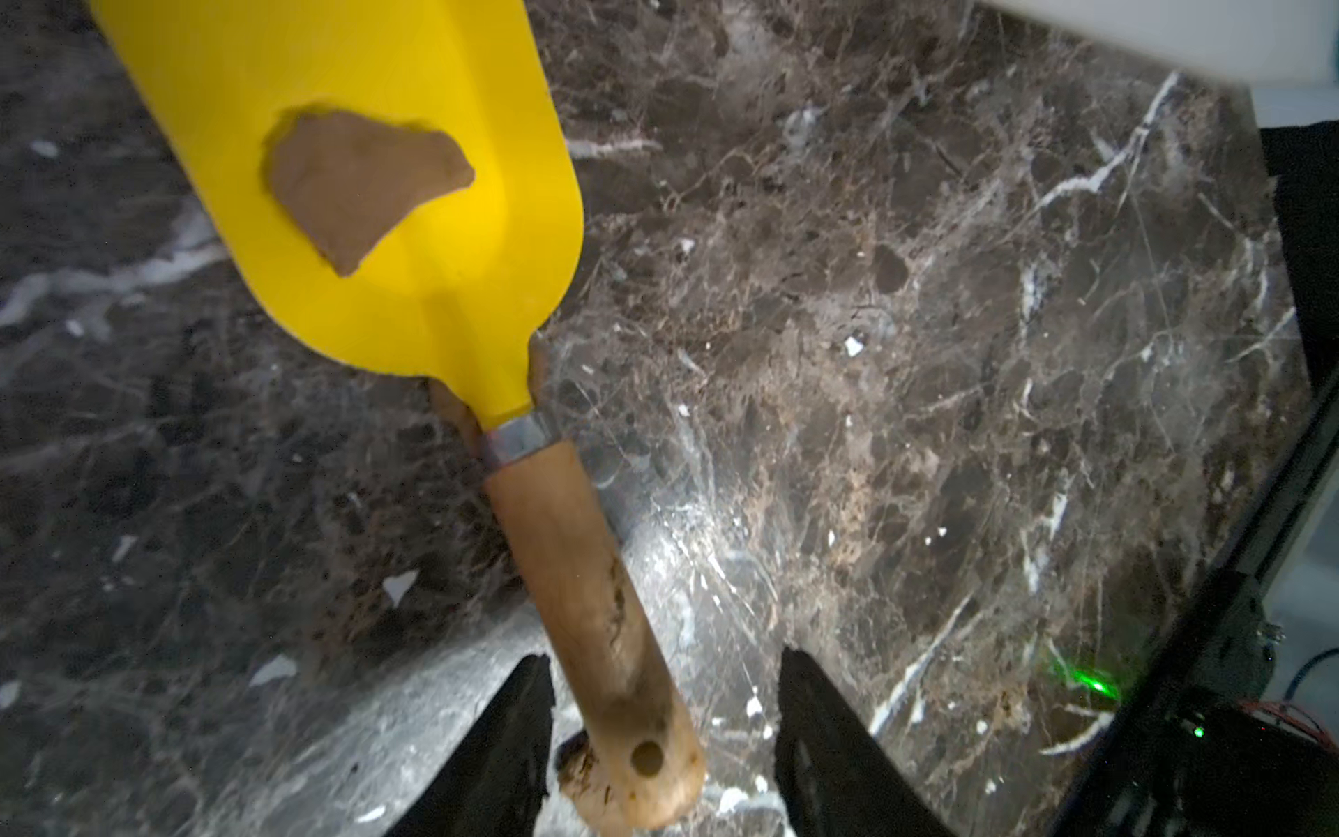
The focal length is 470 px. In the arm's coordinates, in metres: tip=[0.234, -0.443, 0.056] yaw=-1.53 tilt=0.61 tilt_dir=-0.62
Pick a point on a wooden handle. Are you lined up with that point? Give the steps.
Wooden handle: at (579, 579)
Spot straight below the gripper: (645, 654)
Gap right in the image ≈ -0.013 m
Gap up in the image ≈ 0.017 m
Image right, in the arm's axes = (cos(yaw), sin(yaw)) = (cos(-1.53), sin(-1.53)) = (0.041, -0.999)
Image up, in the arm's axes = (-sin(yaw), cos(yaw)) = (0.999, 0.041)
Move = gap right × image right + gap up × image up = -0.013 × (0.041, -0.999) + 0.017 × (0.999, 0.041) = (0.016, 0.014) m
Target = tip + move = (0.234, -0.443) + (0.016, 0.014) = (0.250, -0.429) m
Length of the move = √(0.016² + 0.014²) = 0.021 m
Lined up (within 0.02 m)? 0.021 ≥ 0.02, so no
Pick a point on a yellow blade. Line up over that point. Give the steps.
Yellow blade: at (482, 252)
Spot straight below the gripper: (645, 654)
Gap right in the image ≈ -0.032 m
Gap up in the image ≈ 0.084 m
Image right, in the arm's axes = (cos(yaw), sin(yaw)) = (cos(-1.53), sin(-1.53)) = (0.041, -0.999)
Image up, in the arm's axes = (-sin(yaw), cos(yaw)) = (0.999, 0.041)
Move = gap right × image right + gap up × image up = -0.032 × (0.041, -0.999) + 0.084 × (0.999, 0.041) = (0.083, 0.035) m
Target = tip + move = (0.234, -0.443) + (0.083, 0.035) = (0.317, -0.408) m
Length of the move = √(0.083² + 0.035²) = 0.090 m
Lined up before moving (within 0.02 m)? 0.090 ≥ 0.02, so no
